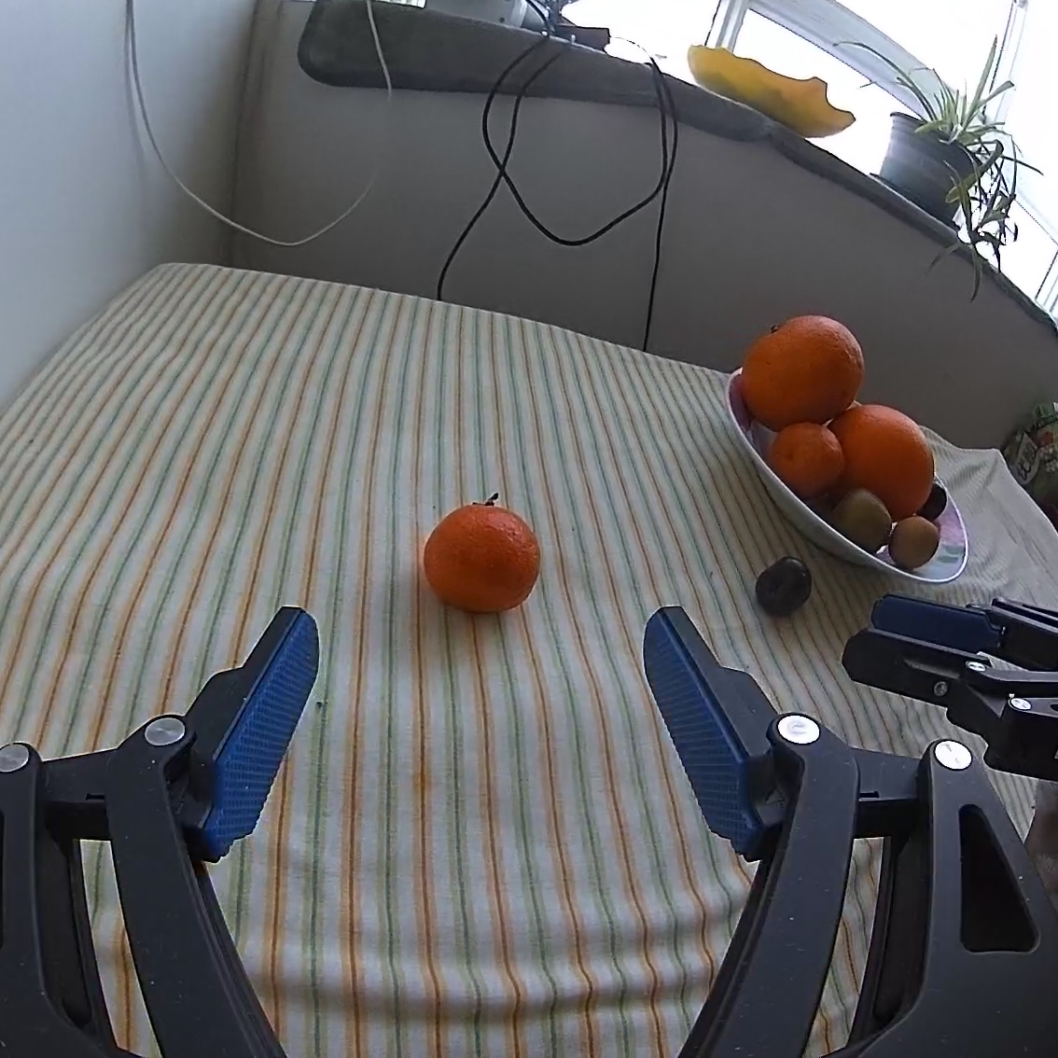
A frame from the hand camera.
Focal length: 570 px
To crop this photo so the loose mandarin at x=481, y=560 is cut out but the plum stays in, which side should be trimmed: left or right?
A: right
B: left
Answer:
B
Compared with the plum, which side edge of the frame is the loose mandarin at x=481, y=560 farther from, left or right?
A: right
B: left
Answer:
A
